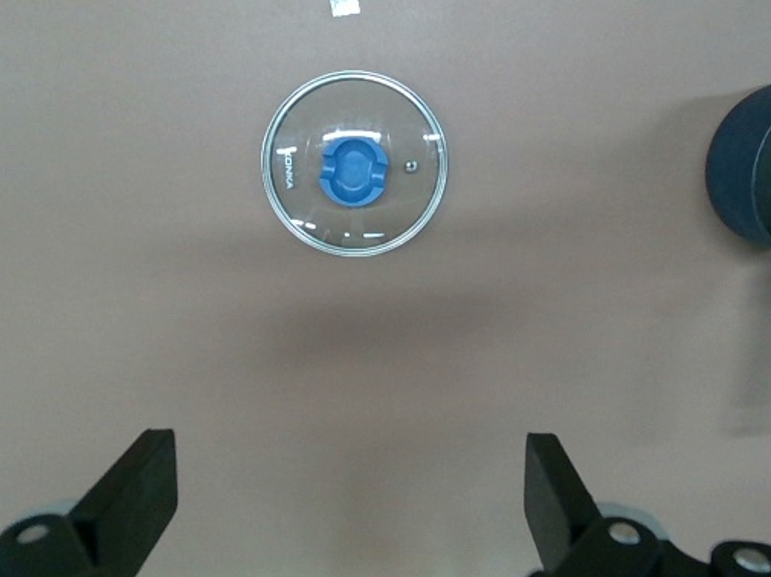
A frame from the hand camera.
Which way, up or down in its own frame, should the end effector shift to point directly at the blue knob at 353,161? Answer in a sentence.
For pointing at the blue knob at 353,161, the required vertical shift in the gripper frame is up.
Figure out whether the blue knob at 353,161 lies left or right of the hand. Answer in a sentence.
Compared with the jaws, the blue knob at 353,161 is off to the left.
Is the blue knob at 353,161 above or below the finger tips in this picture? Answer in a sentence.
In the picture, the blue knob at 353,161 is above the finger tips.
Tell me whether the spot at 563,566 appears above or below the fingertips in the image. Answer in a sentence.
In the image, the spot at 563,566 is below the fingertips.
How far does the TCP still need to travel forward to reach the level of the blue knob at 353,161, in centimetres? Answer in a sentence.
The forward distance from the fingertips along the tool axis to the blue knob at 353,161 is 34.1 cm.
